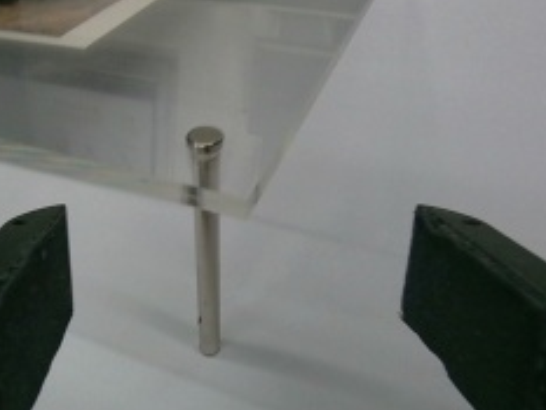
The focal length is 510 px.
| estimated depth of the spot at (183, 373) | 14.1 cm |
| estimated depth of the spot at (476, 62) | 22.2 cm |
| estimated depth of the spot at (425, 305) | 9.3 cm |
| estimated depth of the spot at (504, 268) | 7.7 cm |
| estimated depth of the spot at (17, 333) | 6.6 cm |
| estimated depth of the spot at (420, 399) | 13.8 cm |
